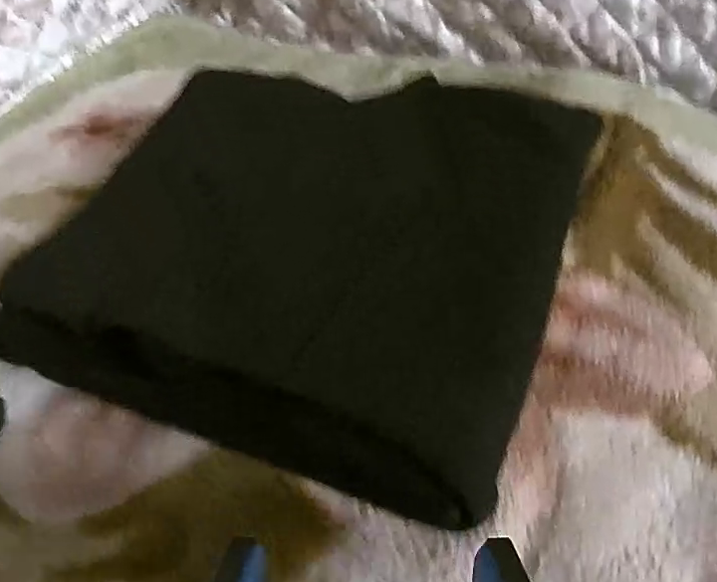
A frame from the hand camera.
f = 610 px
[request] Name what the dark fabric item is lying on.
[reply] It is lying on a soft, fuzzy patterned blanket.
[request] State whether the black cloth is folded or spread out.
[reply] The black cloth is folded.
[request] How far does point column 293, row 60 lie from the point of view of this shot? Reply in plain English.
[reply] The camera is 16.7 inches from point column 293, row 60.
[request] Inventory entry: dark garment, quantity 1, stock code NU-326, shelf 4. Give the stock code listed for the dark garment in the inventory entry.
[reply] NU-326
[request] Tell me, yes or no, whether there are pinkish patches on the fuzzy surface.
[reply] Yes, the fuzzy surface has pinkish patches.
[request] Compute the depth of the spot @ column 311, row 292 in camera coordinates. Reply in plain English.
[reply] That's 6.6 inches.
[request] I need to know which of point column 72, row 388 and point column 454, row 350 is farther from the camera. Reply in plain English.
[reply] Point column 72, row 388 is the more distant one.
